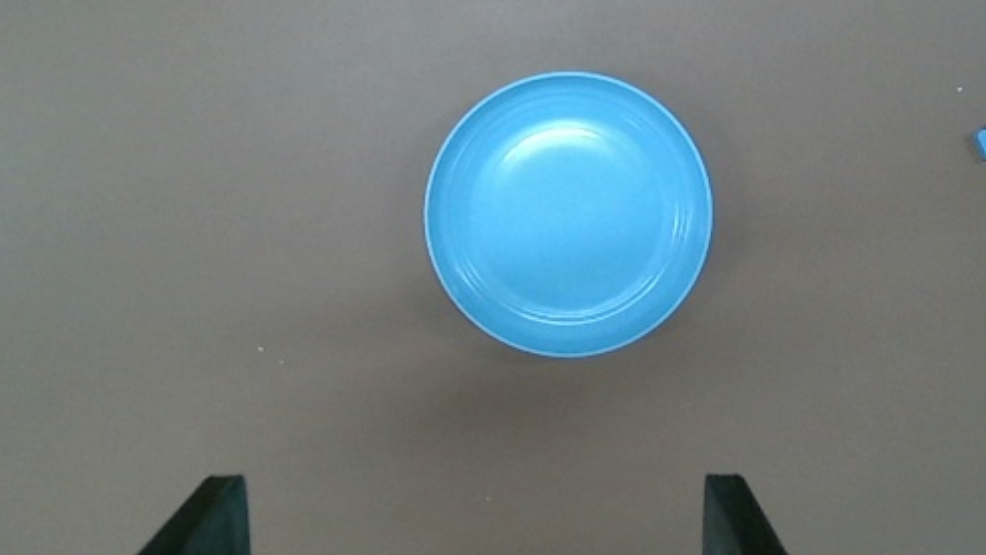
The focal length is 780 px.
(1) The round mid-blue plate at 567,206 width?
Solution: 19.7 cm.
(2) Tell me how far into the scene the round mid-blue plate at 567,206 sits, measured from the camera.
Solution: 55.0 cm.
